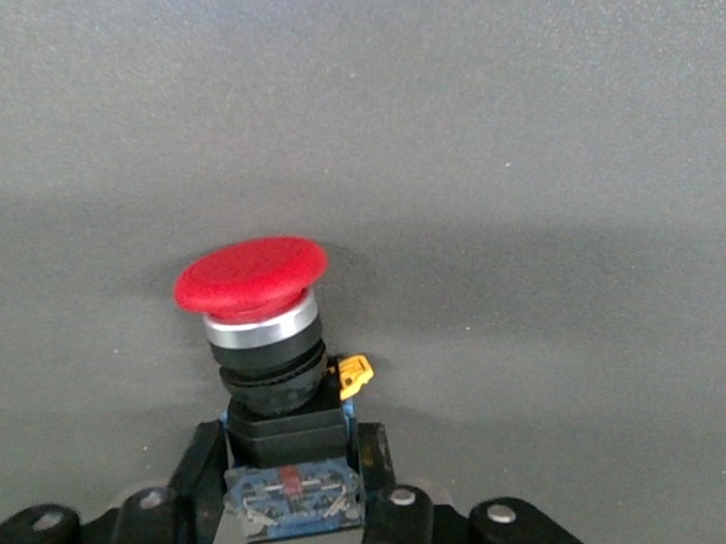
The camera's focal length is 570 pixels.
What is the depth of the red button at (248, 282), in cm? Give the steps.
Physical size ≈ 4.0 cm
Endpoints: (178, 303), (326, 259)
Size in pixels = √((326 − 178)² + (303 − 259)²) = 154 px
Distance from the camera = focal length × physical size ÷ size in pixels = 570 × 4.0 ÷ 154 = 14.8 cm
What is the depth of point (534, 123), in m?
0.154
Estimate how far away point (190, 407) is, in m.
0.177
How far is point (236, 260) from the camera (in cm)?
15.3
